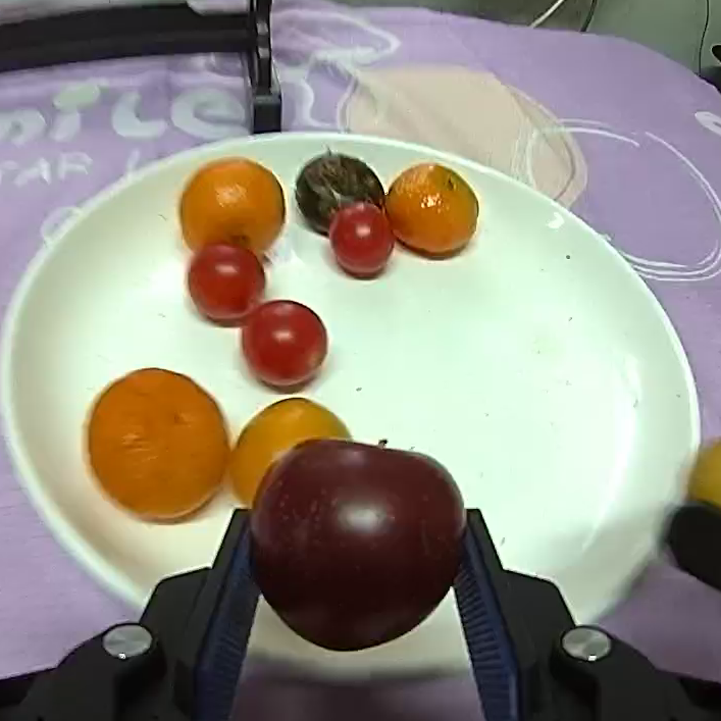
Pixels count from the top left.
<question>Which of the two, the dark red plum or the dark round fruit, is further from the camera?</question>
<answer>the dark round fruit</answer>
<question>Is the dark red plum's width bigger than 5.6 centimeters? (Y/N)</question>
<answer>N</answer>
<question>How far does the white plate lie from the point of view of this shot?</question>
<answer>24.7 centimeters</answer>
